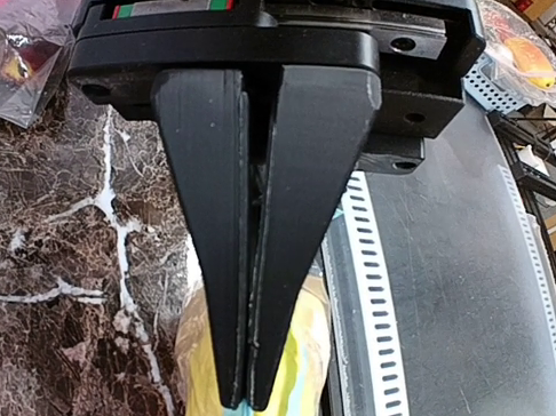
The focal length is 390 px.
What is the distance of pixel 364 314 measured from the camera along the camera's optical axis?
1.008ft

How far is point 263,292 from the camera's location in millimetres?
82

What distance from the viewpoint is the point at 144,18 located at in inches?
3.16

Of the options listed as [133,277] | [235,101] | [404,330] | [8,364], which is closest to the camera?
[235,101]

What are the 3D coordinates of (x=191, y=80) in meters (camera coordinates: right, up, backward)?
(-0.017, 0.026, -0.077)

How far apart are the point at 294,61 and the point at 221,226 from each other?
3.7 cm

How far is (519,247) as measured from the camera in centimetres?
50.4

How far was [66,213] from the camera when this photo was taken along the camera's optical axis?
0.23 metres

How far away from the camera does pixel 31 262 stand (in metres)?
0.20

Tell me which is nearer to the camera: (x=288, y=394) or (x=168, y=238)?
(x=288, y=394)

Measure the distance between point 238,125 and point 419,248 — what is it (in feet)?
1.12

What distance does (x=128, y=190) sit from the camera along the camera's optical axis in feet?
0.85

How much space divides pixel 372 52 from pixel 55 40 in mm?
233

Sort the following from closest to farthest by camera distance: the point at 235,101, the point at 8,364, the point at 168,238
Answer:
the point at 235,101, the point at 8,364, the point at 168,238

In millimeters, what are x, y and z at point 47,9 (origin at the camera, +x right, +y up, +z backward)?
(-158, 144, -220)

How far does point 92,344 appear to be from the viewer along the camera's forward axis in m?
0.20

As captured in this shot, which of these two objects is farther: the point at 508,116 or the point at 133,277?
the point at 508,116

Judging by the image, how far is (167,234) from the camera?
260 mm

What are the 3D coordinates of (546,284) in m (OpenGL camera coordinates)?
(0.423, -0.110, -0.510)

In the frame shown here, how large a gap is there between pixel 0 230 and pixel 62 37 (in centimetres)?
13.7

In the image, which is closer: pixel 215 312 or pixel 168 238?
pixel 215 312

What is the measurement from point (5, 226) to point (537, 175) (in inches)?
30.68

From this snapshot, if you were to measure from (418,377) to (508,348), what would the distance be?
175 millimetres
